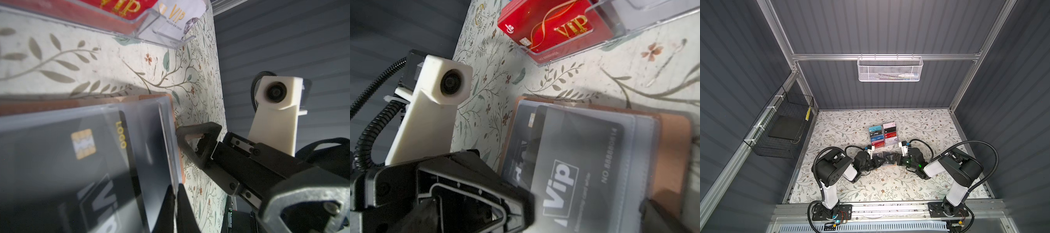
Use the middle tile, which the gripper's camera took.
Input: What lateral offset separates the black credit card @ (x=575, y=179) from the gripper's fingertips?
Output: Something like 2.2 centimeters to the right.
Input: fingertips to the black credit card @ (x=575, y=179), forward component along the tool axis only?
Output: Roughly 2.4 centimeters ahead of the tips.
